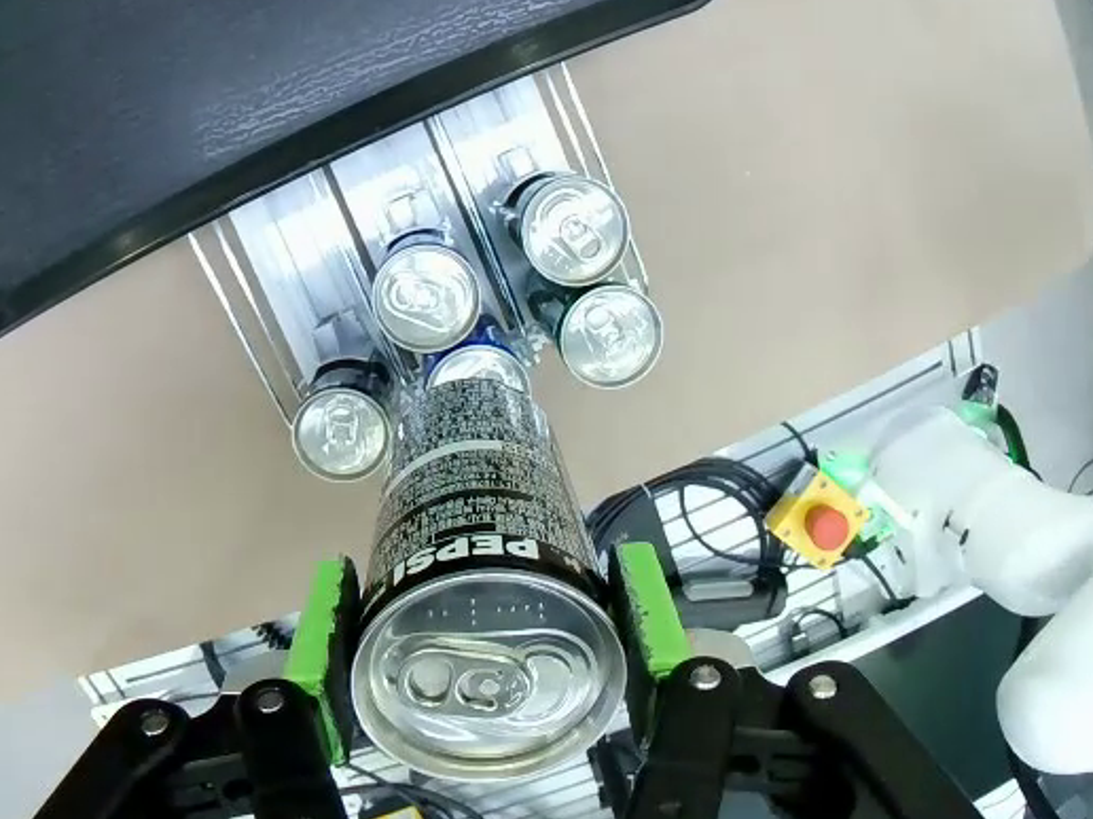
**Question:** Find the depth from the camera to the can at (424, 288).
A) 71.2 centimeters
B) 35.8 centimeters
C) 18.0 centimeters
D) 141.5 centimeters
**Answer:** B

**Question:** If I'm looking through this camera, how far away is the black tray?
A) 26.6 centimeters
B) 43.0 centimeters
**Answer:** B

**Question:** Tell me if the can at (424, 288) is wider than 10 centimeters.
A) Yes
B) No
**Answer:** B

